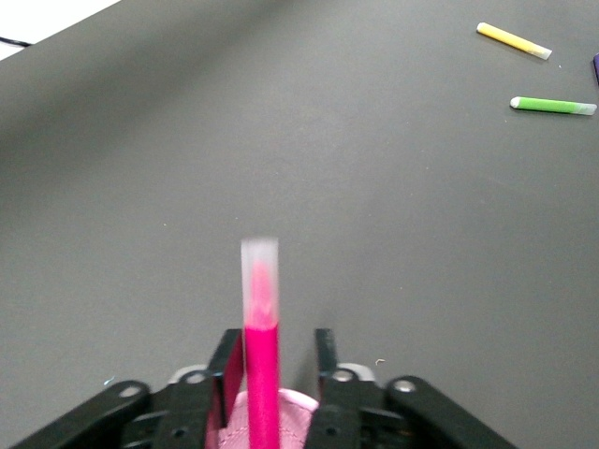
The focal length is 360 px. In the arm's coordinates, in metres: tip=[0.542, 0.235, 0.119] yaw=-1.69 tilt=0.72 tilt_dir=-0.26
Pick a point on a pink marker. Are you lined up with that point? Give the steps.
Pink marker: pixel (258, 253)
Spot straight below the gripper: (279, 365)
Error right in the image ≈ -0.015 m
Error up in the image ≈ 0.120 m
Image right, in the arm's axes = (cos(yaw), sin(yaw)) = (cos(-1.69), sin(-1.69)) = (-0.119, -0.993)
Image up, in the arm's axes = (-sin(yaw), cos(yaw)) = (0.993, -0.119)
Move = error right × image right + error up × image up = -0.015 × (-0.119, -0.993) + 0.120 × (0.993, -0.119) = (0.121, 0.001) m
Goal = tip + move = (0.542, 0.235) + (0.121, 0.001) = (0.663, 0.236) m
Distance to move = √(0.121² + 0.001²) = 0.121 m
Lined up (within 0.02 m)? 0.121 ≥ 0.02, so no
